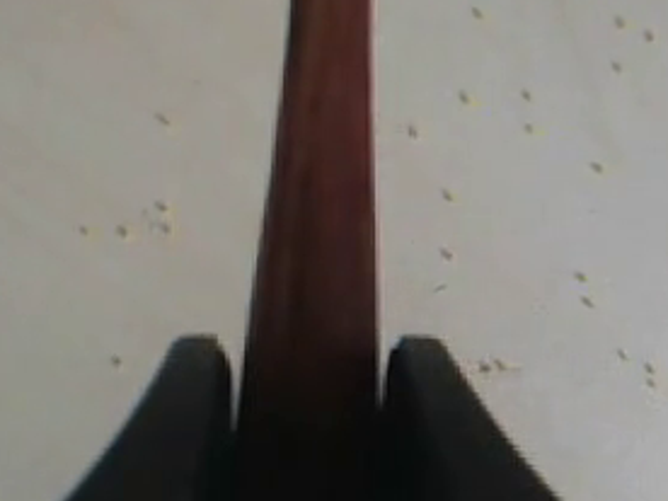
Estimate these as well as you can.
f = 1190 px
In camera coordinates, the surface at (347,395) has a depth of 10 cm.
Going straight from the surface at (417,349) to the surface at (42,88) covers 12 cm.
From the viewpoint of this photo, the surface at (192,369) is 11 cm away.
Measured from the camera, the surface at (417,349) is 12 cm away.
